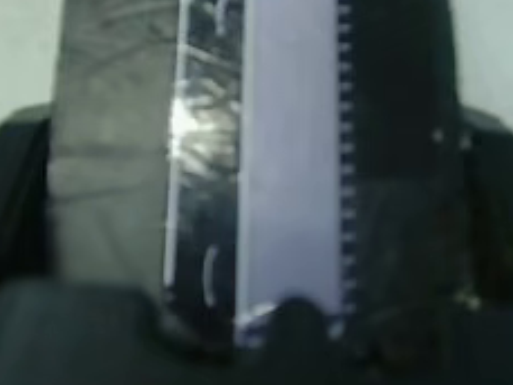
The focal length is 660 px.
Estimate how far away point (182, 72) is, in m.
0.096
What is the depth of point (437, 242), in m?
0.091
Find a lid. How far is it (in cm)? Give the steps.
Location: (252, 16)
Endpoints: (61, 32), (451, 32)
Size in pixels = 451 - 61 = 390 px
Physical size ~ 5.9 cm
Distance = focal length * physical size / size in pixels = 660 * 5.9 / 390 = 10.0 cm
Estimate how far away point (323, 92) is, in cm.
9.6
